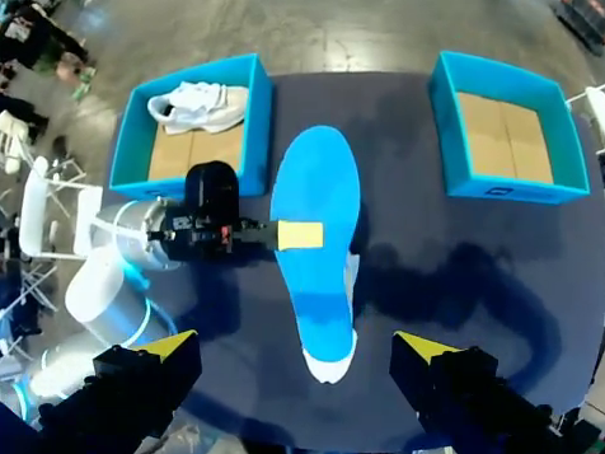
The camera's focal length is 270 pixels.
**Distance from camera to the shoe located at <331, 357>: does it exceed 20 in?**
no

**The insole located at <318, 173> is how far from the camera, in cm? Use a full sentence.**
Measured from the camera, the insole located at <318, 173> is 25.5 cm away.

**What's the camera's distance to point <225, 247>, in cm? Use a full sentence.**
Looking through the camera, point <225, 247> is about 25.8 cm away.

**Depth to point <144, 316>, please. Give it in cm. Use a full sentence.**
From the lens, point <144, 316> is about 31.2 cm away.

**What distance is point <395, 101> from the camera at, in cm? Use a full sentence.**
From the viewpoint of this photo, point <395, 101> is 57.6 cm away.

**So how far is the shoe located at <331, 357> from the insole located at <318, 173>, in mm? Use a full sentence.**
A string stretched from the shoe located at <331, 357> to the insole located at <318, 173> would measure 205 mm.

